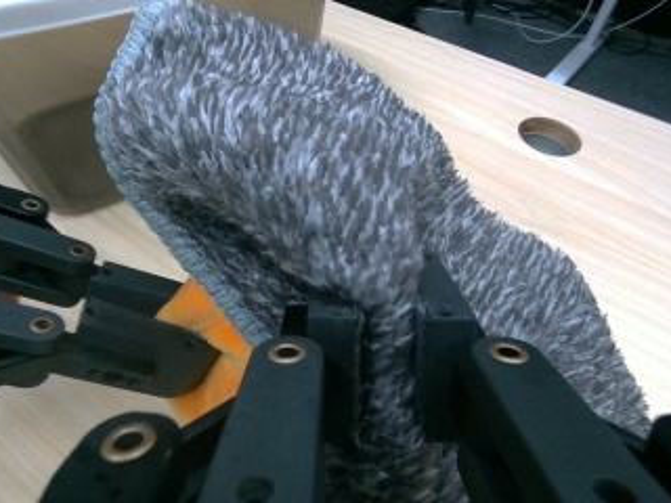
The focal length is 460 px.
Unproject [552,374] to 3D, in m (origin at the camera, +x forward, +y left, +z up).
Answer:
(0.066, -0.031, -0.018)

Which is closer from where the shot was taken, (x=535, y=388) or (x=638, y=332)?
(x=535, y=388)

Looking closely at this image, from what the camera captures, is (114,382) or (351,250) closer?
(351,250)

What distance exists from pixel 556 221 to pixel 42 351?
0.299m

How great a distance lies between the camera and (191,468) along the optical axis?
0.064 m

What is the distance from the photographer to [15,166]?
24.8 cm

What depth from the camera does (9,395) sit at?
0.699ft

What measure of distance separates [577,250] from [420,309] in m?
0.254

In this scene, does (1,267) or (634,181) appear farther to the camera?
(634,181)

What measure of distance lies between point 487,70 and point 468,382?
0.419m

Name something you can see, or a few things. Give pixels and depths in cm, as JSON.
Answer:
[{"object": "fuzzy grey cloth", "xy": [330, 179], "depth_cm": 8.6}]

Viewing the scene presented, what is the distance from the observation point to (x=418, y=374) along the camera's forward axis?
3.21 inches

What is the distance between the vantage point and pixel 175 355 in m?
0.110

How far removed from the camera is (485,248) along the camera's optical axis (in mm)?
130

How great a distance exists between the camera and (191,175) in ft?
0.287

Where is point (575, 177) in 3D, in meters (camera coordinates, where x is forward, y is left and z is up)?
(0.337, -0.178, 0.055)

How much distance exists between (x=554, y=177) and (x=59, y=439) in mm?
344

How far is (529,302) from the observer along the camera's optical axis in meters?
0.125
